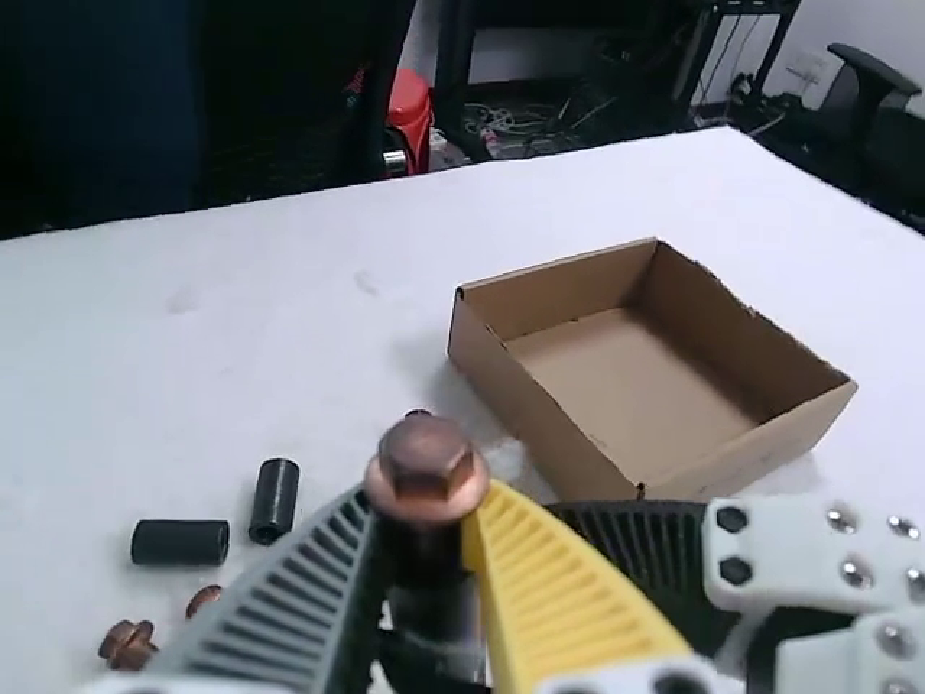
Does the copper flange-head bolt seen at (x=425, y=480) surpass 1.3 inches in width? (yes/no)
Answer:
No
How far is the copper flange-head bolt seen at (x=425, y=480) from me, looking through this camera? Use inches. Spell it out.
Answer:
Four inches
